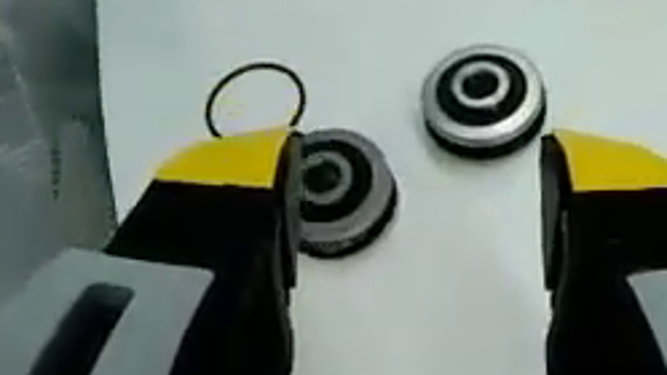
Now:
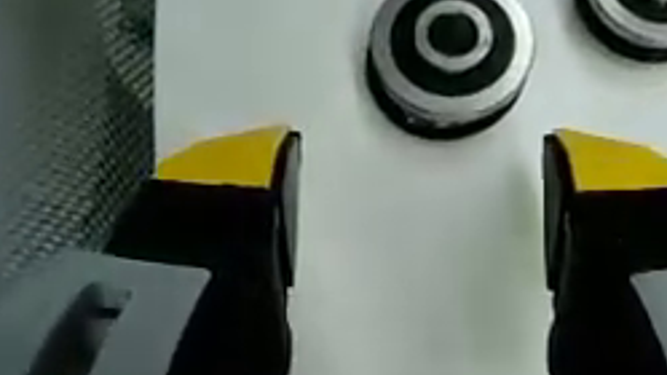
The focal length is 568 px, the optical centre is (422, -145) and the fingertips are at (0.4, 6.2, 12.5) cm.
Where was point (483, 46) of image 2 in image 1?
[345, 182]
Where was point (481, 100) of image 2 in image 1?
[354, 218]
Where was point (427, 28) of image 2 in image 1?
[303, 176]
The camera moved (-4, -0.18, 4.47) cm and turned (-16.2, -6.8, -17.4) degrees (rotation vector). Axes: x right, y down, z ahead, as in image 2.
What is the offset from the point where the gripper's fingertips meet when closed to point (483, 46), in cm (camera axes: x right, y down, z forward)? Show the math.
Match in image 1: (345, 182)
Lens distortion: too large to triangulate
Depth: about 13.1 cm
Right of the camera: about 1.5 cm
Down from the camera: about 4.6 cm
Offset = (right, down, depth) - fingertips = (1.5, 4.6, 13.1) - (0.4, 6.2, 12.5) = (1.1, -1.6, 0.6) cm
Would closing now pinch that exact spot? maybe
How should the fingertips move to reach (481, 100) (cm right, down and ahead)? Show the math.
Match in image 1: (354, 218)
Lens distortion: too large to triangulate
Depth: about 12.4 cm
Right of the camera: about 1.4 cm
Down from the camera: about 5.8 cm
Offset = (right, down, depth) - fingertips = (1.4, 5.8, 12.4) - (0.4, 6.2, 12.5) = (1.0, -0.4, -0.1) cm
Would closing now pinch that exact spot? yes
